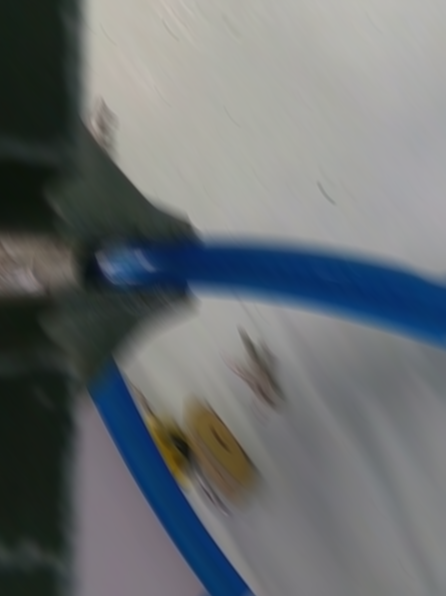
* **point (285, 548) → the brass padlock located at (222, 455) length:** 3.0 inches
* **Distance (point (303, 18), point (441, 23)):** 1.7 inches
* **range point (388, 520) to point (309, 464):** 2.0 inches
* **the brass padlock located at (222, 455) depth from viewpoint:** 13.4 inches
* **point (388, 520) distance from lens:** 8.6 inches
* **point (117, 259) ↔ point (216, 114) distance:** 4.5 inches
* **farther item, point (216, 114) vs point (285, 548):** point (285, 548)
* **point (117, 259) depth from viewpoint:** 3.7 inches
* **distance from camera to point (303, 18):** 5.4 inches
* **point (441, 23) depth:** 4.1 inches
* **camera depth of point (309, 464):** 10.3 inches
